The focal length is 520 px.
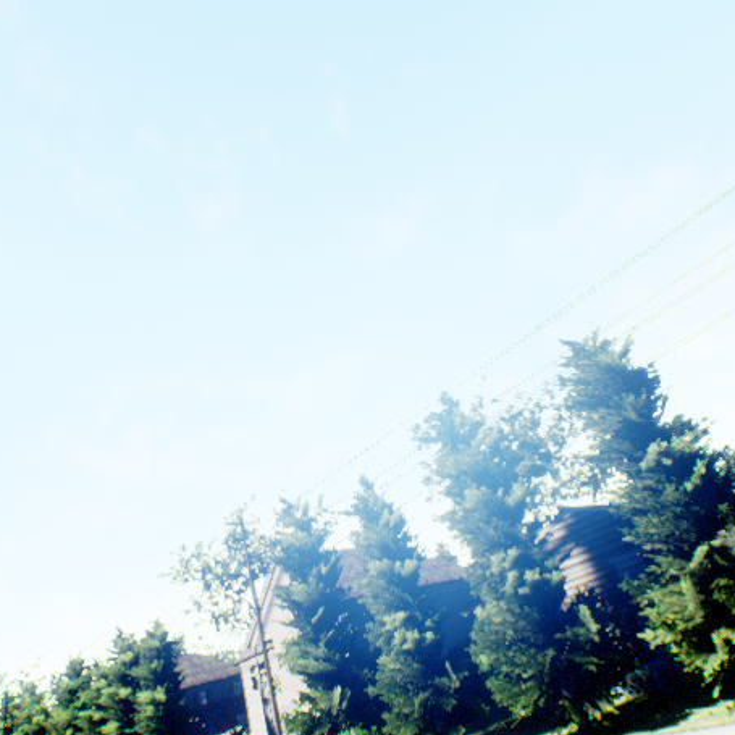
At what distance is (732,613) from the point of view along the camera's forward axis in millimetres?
11921

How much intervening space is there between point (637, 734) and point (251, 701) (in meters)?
37.2

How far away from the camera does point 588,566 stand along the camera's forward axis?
19.6m

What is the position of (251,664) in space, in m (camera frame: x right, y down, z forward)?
(-9.88, 25.53, 42.37)

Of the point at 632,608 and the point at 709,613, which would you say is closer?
the point at 709,613

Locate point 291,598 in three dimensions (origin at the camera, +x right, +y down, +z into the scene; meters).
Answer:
(-3.61, 11.13, 23.87)

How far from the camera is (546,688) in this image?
15.2 metres

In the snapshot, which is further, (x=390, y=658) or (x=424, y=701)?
(x=390, y=658)

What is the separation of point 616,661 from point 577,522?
5.72 metres

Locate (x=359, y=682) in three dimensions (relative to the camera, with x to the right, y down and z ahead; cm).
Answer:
(-37, 1391, 2192)

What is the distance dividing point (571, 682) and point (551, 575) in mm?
3231

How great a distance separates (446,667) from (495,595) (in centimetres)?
359

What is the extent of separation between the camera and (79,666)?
44.5 metres

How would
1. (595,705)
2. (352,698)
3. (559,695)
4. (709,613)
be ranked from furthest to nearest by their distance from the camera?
(352,698) > (559,695) > (595,705) > (709,613)

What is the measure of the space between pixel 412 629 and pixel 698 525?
10.9 meters

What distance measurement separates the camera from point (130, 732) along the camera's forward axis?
34549mm

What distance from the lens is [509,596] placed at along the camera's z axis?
666 inches

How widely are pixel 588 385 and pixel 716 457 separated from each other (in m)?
3.89

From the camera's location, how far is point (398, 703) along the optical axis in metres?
18.0

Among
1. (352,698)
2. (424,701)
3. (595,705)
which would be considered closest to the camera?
(595,705)

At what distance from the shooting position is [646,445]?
1555cm

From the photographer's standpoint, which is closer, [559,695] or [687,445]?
[687,445]

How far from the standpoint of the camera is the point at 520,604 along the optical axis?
1650 centimetres
